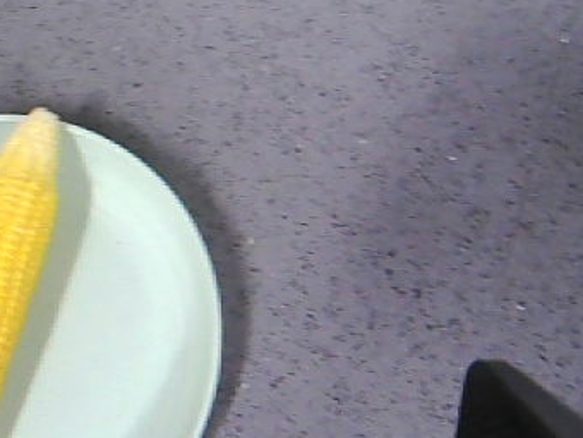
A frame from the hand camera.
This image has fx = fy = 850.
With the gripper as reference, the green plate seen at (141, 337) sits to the left.
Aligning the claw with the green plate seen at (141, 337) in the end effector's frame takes 3.4 centimeters to the left and 10.7 centimeters down.
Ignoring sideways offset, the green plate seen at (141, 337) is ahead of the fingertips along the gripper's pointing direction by 21.1 centimeters.
